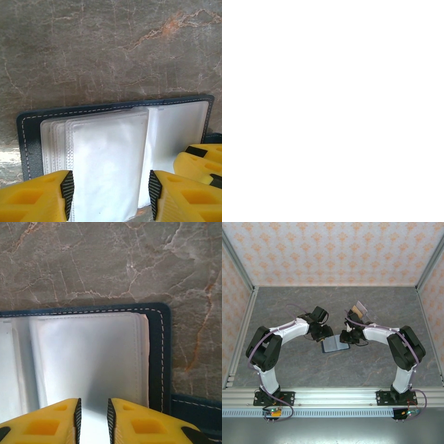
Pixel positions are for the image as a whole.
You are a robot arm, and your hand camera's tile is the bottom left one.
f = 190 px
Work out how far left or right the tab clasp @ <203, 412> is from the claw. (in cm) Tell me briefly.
Close to 4.7 cm to the right.
